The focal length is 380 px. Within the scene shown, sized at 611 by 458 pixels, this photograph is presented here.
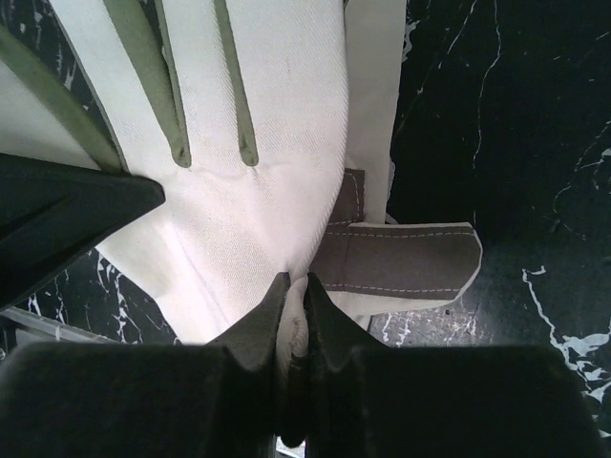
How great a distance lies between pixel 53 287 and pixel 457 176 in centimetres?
35.9

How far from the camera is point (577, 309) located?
0.616ft

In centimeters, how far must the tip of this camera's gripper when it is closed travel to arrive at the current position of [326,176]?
4.5

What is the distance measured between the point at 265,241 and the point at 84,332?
28.1 cm

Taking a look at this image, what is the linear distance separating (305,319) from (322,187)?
50 millimetres

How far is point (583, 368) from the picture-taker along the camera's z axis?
19.1 cm

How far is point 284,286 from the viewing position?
0.125 meters

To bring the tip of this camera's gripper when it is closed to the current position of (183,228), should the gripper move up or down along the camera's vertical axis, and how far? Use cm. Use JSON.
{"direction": "up", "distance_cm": 2.2}

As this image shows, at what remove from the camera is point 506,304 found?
0.200 m

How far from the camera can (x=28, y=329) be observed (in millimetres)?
375

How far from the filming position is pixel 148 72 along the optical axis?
0.436 feet

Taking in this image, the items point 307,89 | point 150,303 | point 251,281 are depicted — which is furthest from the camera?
point 150,303

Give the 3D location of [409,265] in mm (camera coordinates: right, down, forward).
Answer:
(55, 17, 199)

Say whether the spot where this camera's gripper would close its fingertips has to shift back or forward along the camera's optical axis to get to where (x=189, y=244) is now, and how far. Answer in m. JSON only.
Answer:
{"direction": "forward", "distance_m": 0.021}

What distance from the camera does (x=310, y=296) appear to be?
0.114 metres

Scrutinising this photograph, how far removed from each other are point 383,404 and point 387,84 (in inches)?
7.84

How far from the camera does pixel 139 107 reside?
14.1 cm

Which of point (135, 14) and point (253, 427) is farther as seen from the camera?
point (135, 14)

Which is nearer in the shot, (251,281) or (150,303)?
(251,281)

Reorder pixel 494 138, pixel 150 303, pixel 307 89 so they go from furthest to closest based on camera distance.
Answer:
1. pixel 150 303
2. pixel 494 138
3. pixel 307 89

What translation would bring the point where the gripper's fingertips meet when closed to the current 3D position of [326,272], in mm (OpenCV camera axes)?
(15, 3, 71)

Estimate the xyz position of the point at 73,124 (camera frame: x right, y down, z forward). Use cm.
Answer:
(-9.2, -4.3, 14.7)

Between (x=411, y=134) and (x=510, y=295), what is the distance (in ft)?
0.332

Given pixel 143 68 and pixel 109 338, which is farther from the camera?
pixel 109 338

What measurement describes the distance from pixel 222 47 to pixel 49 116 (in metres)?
0.076

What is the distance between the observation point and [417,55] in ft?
0.640

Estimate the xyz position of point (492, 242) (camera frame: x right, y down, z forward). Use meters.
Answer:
(0.098, 0.005, 0.197)
